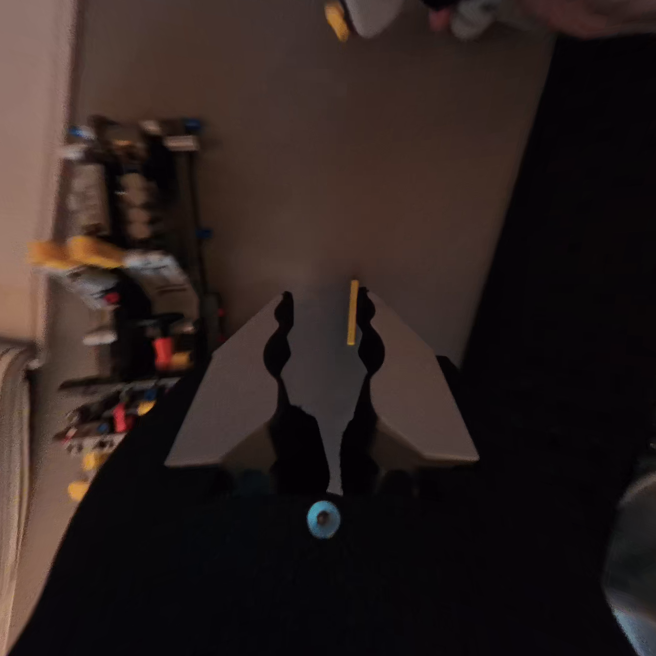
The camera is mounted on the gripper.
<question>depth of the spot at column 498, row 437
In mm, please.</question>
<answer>The depth is 69 millimeters.</answer>
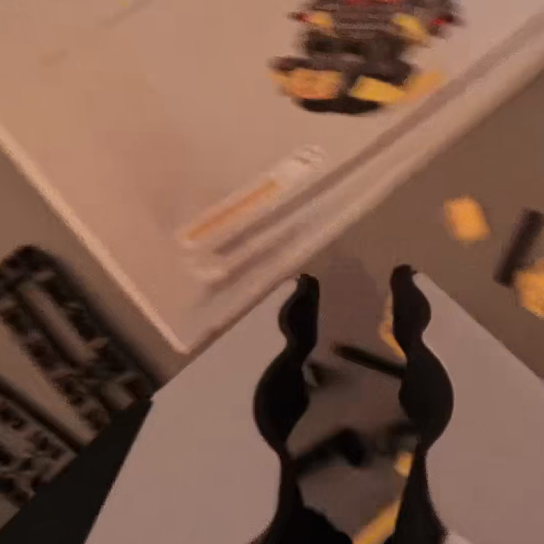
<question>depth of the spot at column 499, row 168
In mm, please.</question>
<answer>The depth is 211 millimeters.</answer>
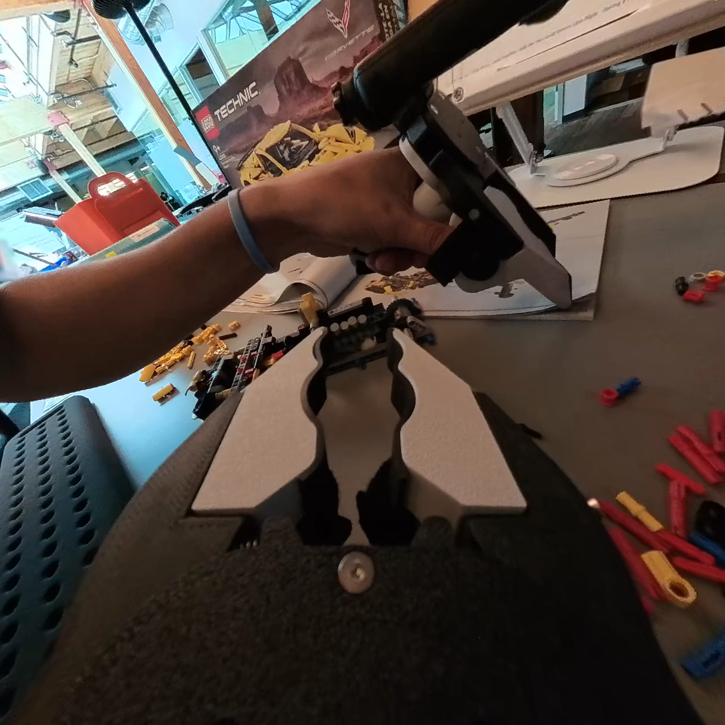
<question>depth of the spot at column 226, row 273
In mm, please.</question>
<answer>The depth is 238 millimeters.</answer>
